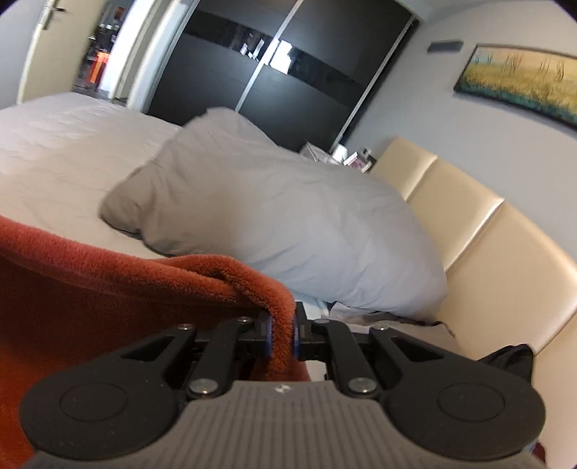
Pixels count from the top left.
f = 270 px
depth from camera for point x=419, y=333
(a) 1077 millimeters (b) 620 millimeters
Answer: (b) 620 millimeters
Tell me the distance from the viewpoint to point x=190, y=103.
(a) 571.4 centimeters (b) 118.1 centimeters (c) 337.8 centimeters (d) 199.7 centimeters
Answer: (d) 199.7 centimeters
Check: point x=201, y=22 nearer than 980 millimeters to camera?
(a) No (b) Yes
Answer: (a) No
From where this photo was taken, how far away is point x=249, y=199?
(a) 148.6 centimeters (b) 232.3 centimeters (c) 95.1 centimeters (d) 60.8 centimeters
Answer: (d) 60.8 centimeters
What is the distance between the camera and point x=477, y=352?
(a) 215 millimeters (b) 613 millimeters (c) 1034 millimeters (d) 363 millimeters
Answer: (b) 613 millimeters
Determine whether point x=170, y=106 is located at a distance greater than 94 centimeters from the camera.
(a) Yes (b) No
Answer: (a) Yes
